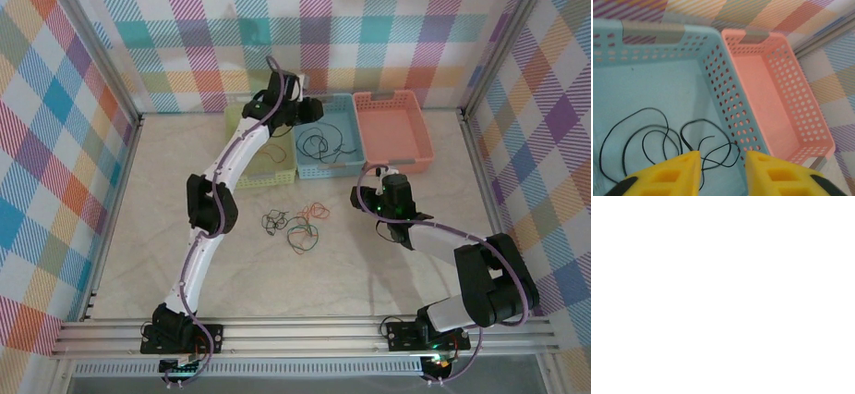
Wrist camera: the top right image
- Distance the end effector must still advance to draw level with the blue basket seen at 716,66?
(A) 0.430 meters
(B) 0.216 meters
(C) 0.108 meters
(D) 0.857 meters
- (B)
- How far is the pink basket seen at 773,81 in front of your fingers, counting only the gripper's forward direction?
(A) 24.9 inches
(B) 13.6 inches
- (B)
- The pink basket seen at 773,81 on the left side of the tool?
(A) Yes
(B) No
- (B)
